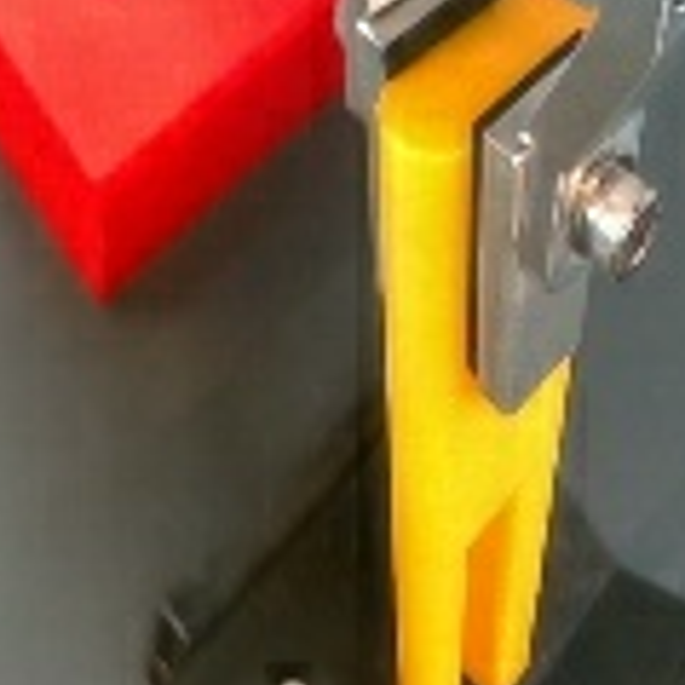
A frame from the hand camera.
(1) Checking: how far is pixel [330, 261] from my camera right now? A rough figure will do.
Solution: It's 281mm away.
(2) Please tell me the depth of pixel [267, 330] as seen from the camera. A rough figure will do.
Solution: Pixel [267, 330] sits about 270mm away.
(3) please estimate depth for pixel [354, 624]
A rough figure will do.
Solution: Roughly 243mm from the viewpoint.
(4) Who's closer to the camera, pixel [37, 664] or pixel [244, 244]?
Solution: Pixel [37, 664] is closer to the camera.
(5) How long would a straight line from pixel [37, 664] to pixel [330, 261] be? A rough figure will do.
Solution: My estimate is 120mm.
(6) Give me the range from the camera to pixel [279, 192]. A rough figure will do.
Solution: Maybe 284mm.
